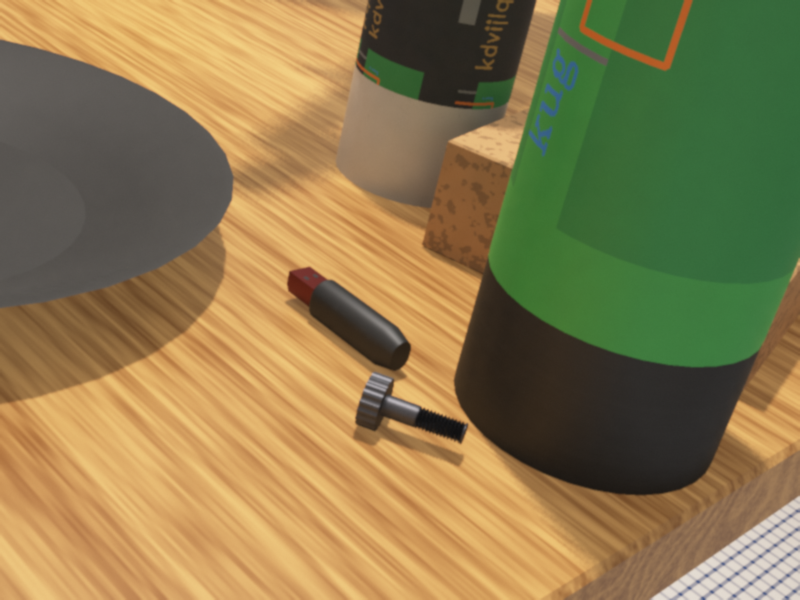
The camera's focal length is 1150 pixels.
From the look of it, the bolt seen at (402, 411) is 29.1 cm from the camera.
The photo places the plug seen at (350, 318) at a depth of 32.4 cm.
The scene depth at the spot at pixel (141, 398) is 28.7 cm.
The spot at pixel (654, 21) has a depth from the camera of 24.5 cm.
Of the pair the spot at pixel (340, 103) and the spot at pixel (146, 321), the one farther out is the spot at pixel (340, 103).
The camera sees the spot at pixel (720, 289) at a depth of 26.8 cm.
